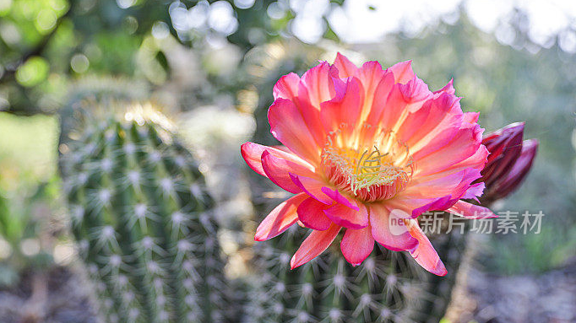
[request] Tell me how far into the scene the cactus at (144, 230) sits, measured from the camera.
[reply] 62.2 centimeters.
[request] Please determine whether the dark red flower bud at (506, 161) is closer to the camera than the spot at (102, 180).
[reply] Yes.
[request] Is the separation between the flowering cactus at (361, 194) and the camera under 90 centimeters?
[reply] Yes.
